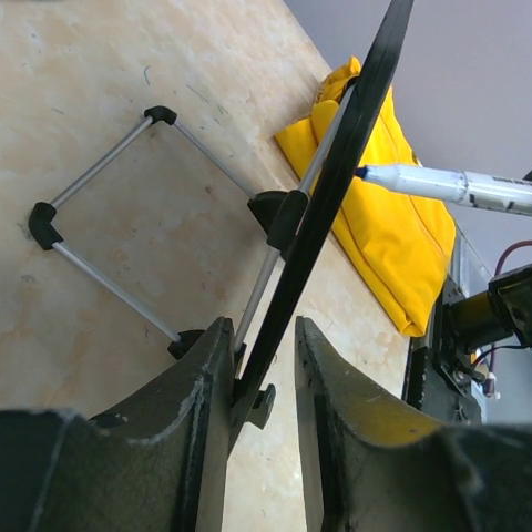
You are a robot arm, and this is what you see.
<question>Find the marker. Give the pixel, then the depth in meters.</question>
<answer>(450, 186), 0.134 m</answer>
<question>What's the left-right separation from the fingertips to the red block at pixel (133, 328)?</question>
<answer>I don't see the red block anywhere in the frame.</answer>
